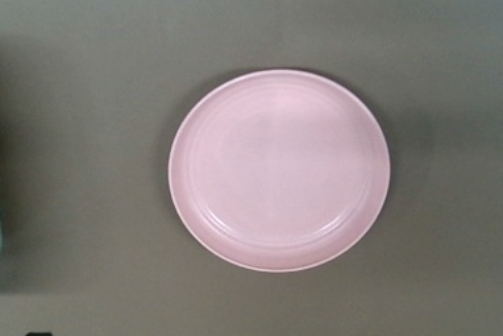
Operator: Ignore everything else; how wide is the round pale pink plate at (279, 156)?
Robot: 20.0 cm
